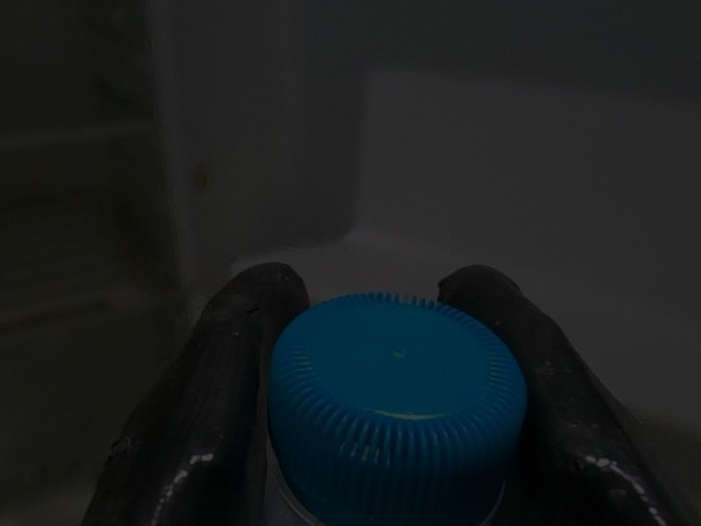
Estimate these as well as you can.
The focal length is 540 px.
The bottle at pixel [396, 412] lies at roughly 6.1 cm from the camera.
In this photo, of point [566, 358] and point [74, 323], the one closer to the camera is point [566, 358].
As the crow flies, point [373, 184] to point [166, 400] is 26.7 cm.
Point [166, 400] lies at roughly 6.1 cm from the camera.
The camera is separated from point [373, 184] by 31.9 cm.
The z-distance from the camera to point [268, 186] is 30.5 cm.
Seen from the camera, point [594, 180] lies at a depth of 25.7 cm.
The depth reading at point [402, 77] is 28.5 cm.
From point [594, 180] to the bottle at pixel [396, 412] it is 23.1 cm.
